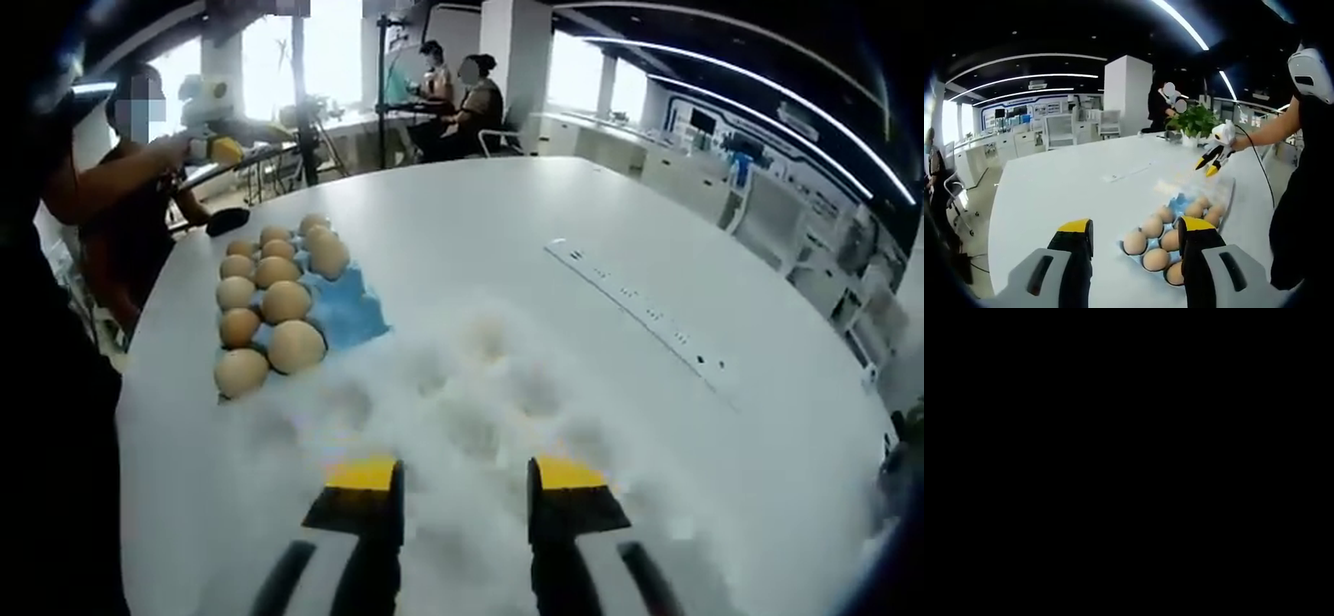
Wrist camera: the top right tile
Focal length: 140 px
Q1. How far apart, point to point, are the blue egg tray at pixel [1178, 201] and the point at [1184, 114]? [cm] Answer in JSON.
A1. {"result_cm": 75.4}

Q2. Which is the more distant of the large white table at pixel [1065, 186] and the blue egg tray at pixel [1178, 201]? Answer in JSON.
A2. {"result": "large white table"}

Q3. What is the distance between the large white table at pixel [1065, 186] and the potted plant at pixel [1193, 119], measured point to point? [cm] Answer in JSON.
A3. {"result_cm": 85.7}

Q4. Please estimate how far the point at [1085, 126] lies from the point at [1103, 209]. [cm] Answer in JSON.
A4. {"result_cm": 246.4}

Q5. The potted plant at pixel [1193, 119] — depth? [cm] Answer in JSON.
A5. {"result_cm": 84.8}

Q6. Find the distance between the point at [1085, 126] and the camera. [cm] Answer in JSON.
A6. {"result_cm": 253.3}

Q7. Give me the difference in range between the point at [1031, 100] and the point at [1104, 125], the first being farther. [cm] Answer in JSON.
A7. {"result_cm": 191.2}

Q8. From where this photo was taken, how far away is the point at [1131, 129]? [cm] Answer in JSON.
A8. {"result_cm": 351.1}

